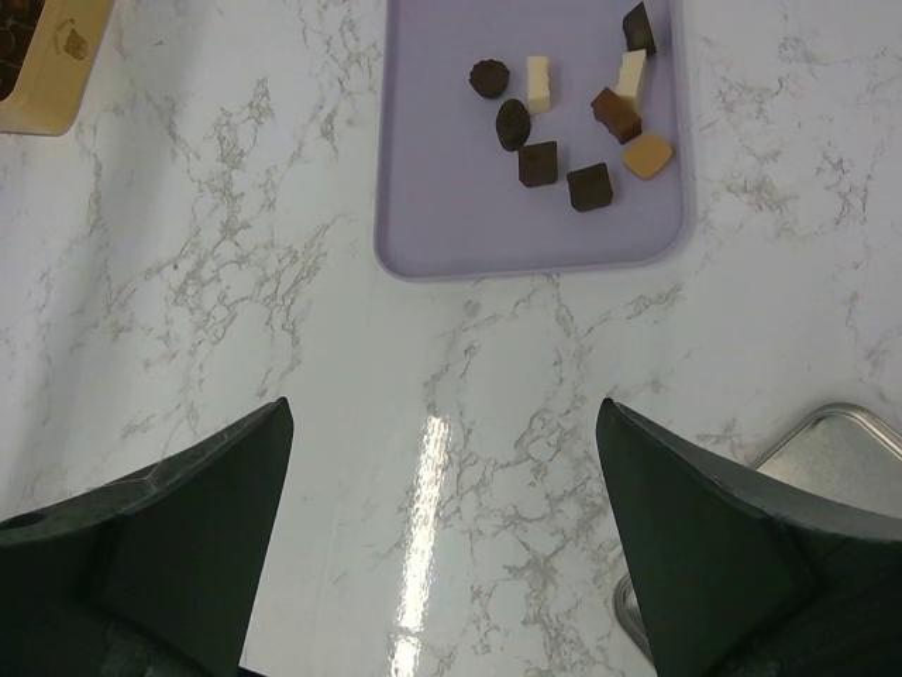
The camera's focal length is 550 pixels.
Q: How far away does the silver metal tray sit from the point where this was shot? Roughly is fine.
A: 306mm
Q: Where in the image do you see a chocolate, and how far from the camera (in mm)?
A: (x=539, y=86), 391mm
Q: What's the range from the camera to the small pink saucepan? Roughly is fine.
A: Not found
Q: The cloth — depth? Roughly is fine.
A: No cloth in this image
